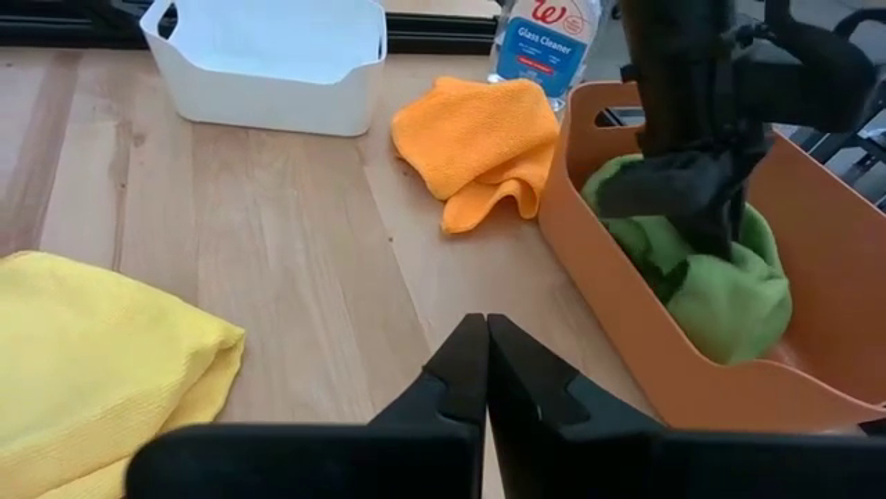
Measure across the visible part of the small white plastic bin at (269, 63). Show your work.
Physical size ≈ 18.1 cm
Edges: (159, 67), (381, 67)
Apparent size = 381 − 159 = 222 px
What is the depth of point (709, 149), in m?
0.25
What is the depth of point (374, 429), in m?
0.04
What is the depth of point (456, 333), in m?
0.09
